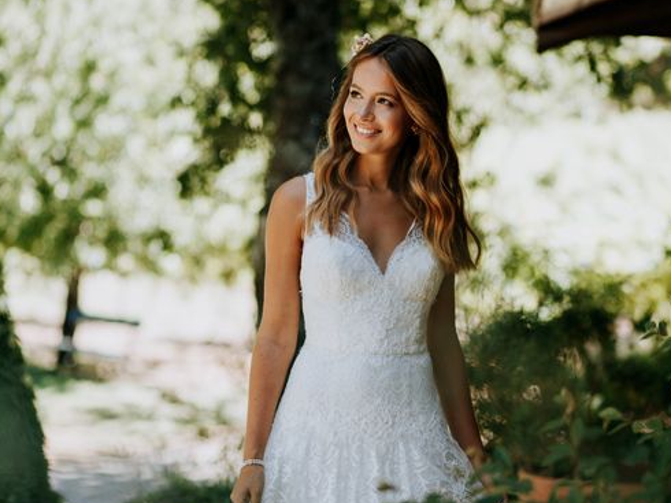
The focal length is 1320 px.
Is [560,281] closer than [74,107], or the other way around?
[560,281]

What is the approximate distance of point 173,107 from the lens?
12.0 metres

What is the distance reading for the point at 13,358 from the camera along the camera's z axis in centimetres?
703

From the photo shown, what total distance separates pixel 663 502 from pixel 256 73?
9345 mm

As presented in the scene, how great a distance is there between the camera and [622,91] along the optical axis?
11372 millimetres

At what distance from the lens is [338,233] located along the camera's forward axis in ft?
11.5

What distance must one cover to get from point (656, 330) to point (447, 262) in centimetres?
67

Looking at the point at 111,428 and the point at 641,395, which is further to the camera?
the point at 111,428

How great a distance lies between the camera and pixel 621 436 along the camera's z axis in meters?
6.73

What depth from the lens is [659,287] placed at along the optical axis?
12.3 metres

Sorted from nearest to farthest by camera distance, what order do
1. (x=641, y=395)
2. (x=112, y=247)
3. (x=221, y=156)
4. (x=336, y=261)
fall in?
1. (x=336, y=261)
2. (x=641, y=395)
3. (x=221, y=156)
4. (x=112, y=247)

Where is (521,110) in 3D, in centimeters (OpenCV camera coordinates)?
(200, -152, 1421)

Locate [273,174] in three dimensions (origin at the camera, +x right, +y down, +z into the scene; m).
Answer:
(-0.38, -0.47, 8.07)

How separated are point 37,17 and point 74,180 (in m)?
2.15

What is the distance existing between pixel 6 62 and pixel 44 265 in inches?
128

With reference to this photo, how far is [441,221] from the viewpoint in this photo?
362 cm

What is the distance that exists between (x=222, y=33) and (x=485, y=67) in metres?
2.91

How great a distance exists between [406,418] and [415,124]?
31.6 inches

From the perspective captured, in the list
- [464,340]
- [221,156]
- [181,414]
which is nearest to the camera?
[464,340]

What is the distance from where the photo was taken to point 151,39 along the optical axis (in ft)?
50.2

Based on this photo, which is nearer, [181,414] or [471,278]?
[471,278]

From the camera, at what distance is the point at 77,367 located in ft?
60.0

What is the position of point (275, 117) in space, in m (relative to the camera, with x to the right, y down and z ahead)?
(-0.37, -0.84, 8.29)
